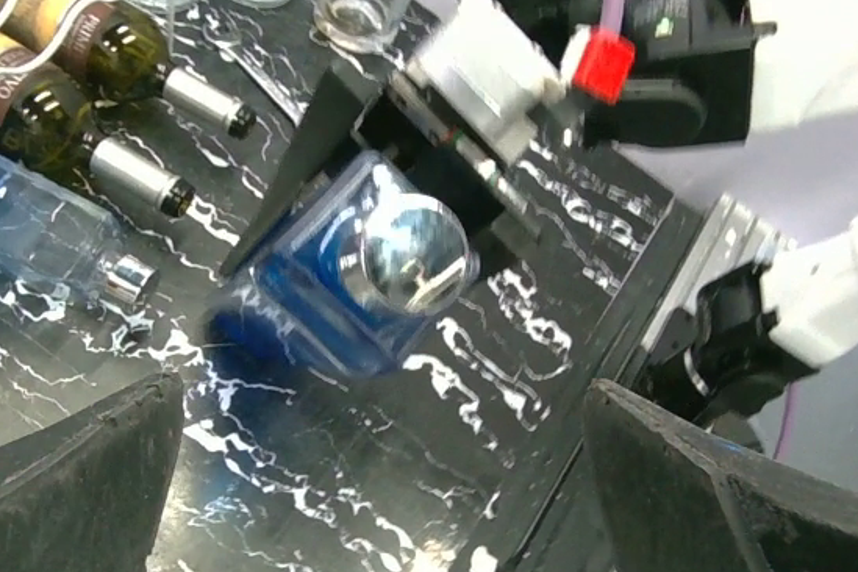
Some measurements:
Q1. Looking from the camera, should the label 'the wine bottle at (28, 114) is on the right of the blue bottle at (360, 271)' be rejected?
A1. yes

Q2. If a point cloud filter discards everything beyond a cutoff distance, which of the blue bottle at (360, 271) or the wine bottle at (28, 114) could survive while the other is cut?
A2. the blue bottle

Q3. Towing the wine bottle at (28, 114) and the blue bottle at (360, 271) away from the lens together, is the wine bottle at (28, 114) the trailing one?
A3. no

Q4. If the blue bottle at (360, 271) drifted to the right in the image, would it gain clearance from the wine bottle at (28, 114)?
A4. yes

